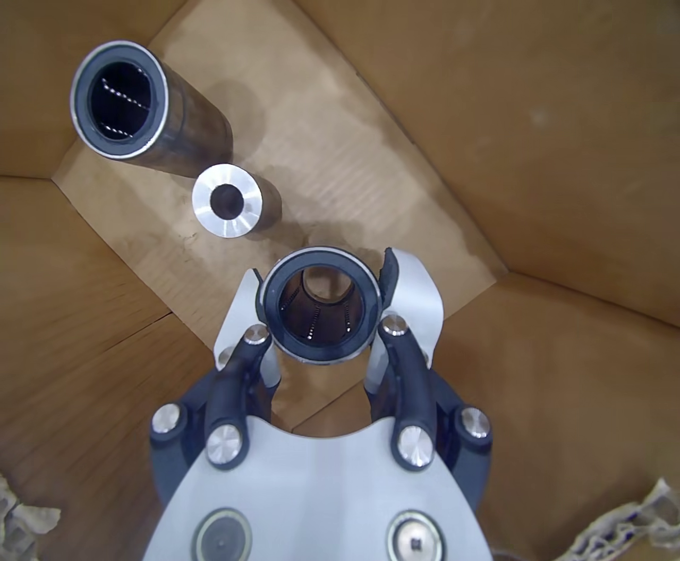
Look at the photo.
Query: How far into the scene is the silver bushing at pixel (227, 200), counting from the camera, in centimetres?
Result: The depth is 13.6 centimetres.
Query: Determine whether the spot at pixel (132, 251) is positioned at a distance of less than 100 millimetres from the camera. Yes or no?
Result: no
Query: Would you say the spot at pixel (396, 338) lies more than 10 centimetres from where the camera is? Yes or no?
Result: no
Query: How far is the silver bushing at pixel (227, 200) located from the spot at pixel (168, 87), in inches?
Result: Roughly 2.1 inches in a straight line.
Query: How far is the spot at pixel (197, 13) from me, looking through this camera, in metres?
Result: The depth is 0.153 metres.
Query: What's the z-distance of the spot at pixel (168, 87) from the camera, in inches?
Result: Depth: 4.0 inches.
